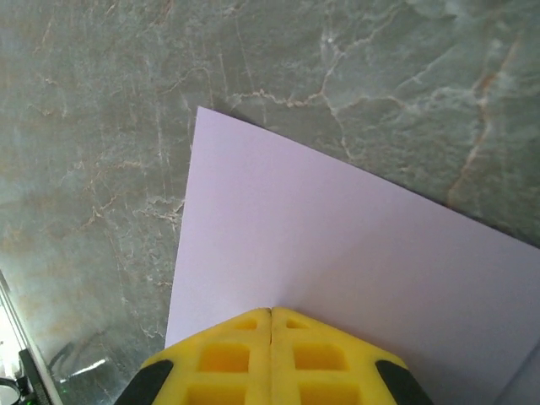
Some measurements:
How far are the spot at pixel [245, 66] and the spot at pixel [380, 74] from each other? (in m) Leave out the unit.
0.040

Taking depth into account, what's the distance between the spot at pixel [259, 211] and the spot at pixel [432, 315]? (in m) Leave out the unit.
0.050

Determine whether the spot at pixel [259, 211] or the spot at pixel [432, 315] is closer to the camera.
spot at pixel [432, 315]

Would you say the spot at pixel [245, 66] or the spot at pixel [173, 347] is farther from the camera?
spot at pixel [245, 66]

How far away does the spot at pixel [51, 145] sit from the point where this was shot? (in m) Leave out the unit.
0.231

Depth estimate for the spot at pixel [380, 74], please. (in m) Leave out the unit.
0.065

